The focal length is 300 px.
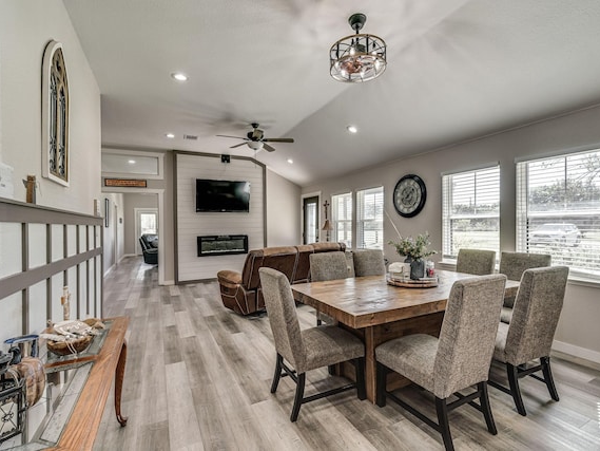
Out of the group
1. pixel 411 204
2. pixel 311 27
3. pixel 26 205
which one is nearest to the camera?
pixel 26 205

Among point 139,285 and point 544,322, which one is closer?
point 544,322

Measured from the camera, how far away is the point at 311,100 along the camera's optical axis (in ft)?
13.9

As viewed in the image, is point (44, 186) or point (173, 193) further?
point (173, 193)

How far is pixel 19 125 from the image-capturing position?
153cm

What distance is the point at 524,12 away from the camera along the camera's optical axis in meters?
2.20

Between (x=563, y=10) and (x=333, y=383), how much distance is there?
3325mm

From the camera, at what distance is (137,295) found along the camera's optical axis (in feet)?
19.7

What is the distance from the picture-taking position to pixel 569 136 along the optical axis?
304 cm

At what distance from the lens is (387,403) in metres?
2.28

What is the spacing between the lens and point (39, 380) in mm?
993

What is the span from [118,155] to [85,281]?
4.79m

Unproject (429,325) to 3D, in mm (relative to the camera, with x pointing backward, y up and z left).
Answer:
(-2663, -887, -1153)

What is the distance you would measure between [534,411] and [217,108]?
4773 mm

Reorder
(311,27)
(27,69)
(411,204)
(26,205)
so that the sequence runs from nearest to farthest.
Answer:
(26,205), (27,69), (311,27), (411,204)

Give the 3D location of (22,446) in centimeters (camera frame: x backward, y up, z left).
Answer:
(-82, -57, 72)

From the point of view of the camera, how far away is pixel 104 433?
205cm

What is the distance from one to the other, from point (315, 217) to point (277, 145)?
2.35 meters

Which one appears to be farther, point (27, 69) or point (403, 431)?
point (403, 431)

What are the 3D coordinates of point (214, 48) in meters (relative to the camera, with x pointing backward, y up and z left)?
(-2.96, 1.70, 0.81)

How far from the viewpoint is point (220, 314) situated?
15.3 feet

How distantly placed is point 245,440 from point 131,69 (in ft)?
12.0

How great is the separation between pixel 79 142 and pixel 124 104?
178 cm
